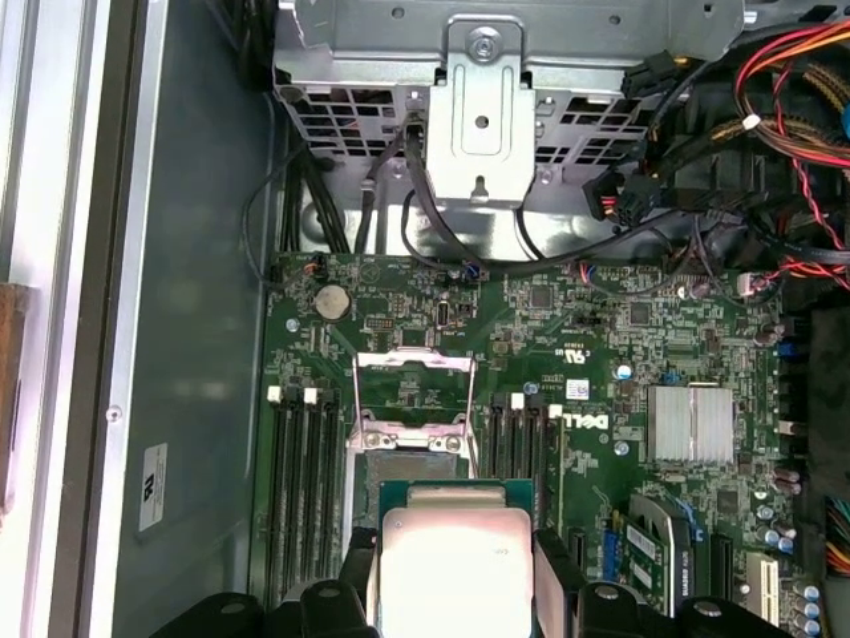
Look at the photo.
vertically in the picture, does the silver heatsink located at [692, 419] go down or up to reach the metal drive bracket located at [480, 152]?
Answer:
Up
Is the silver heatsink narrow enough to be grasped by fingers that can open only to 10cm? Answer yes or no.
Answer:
Yes
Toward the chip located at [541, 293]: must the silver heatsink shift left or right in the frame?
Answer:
Left
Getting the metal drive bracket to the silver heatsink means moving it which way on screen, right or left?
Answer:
Right
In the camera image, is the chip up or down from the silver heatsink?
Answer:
Up
